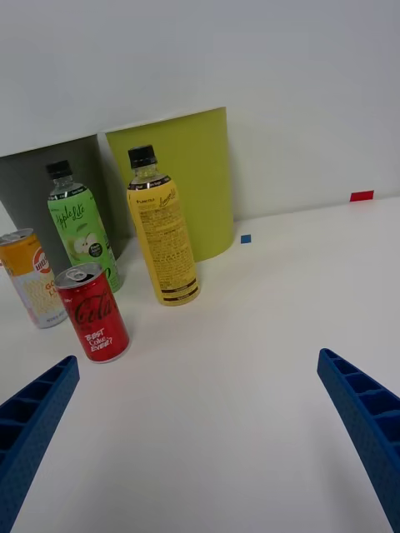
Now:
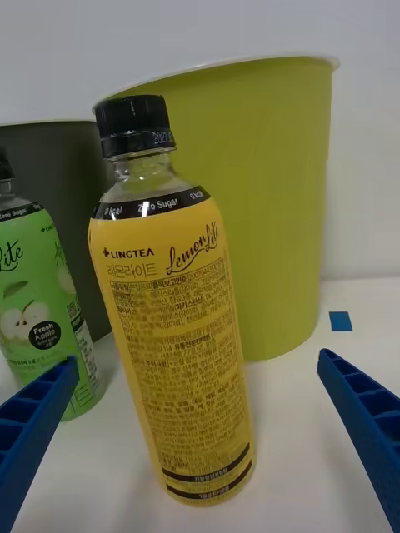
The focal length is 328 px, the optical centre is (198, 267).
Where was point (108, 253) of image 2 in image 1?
[138, 201]
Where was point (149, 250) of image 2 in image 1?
[153, 199]
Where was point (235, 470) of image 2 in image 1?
[190, 287]
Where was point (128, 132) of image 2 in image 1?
[141, 160]
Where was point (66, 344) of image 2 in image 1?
[104, 255]
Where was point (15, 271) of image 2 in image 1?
[81, 218]
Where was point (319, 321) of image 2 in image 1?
[235, 241]
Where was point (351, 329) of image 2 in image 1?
[250, 242]
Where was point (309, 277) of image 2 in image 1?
[224, 214]
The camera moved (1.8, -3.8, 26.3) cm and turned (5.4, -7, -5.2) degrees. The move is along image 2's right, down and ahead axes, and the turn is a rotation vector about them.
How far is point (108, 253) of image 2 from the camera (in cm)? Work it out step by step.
Match in image 1: (138, 201)
Lens distortion: small
With the camera's turn undone = (138, 201) rotated by (-5.4, 7, 5.2) degrees = (184, 230)
Disparity in x = 184 - 108 = 76 px
Pixels from centre = 184 - 198 = -14 px
Depth = (focal length · move right - pixels from centre · move ahead) / disparity = (328 · 1.8 - (-14) · 26.3) / 76 = (590.4 - (-368.2)) / 76 = 958.6 / 76 = 12.6 cm
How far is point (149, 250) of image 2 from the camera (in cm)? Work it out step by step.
Match in image 1: (153, 199)
Lens distortion: small
With the camera's turn undone = (153, 199) rotated by (-5.4, 7, 5.2) degrees = (198, 229)
Disparity in x = 198 - 149 = 49 px
Pixels from centre = 198 - 198 = 0 px
Depth = (focal length · move right - pixels from centre · move ahead) / disparity = (328 · 1.8 - 0 · 26.3) / 49 = (590.4 - 0) / 49 = 590.4 / 49 = 12.0 cm
